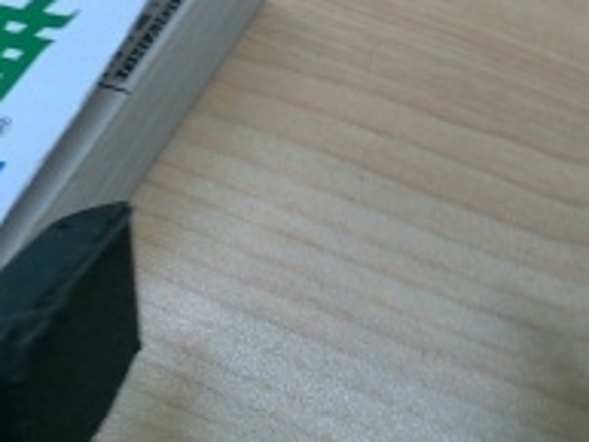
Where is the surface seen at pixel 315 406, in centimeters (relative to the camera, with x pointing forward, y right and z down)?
(11.3, 0.4, 3.1)

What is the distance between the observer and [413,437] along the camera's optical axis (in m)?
0.11

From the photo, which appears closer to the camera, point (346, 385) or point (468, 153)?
point (346, 385)

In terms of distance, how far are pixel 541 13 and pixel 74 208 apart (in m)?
0.11

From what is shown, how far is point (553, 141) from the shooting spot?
0.14 meters

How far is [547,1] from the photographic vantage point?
0.506 ft

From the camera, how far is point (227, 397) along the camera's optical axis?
0.374 feet

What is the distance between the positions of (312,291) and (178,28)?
0.183 feet

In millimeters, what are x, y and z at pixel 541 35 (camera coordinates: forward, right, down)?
(150, 57, -43)

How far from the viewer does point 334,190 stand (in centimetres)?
13.2

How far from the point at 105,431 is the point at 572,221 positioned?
9.4 cm

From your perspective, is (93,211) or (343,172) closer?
(93,211)

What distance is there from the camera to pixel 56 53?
0.381 ft

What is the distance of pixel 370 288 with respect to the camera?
122mm

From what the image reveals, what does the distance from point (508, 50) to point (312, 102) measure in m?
0.05

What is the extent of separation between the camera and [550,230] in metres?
0.13

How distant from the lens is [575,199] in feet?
0.42

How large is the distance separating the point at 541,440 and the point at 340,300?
41mm

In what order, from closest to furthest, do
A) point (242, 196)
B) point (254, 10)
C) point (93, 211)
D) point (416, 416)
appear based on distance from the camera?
point (93, 211)
point (416, 416)
point (242, 196)
point (254, 10)

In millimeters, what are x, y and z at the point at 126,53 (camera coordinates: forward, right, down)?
(122, -31, -31)

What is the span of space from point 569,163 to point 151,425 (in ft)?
0.31

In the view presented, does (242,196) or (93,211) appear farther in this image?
(242,196)

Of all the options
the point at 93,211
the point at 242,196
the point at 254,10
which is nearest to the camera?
the point at 93,211
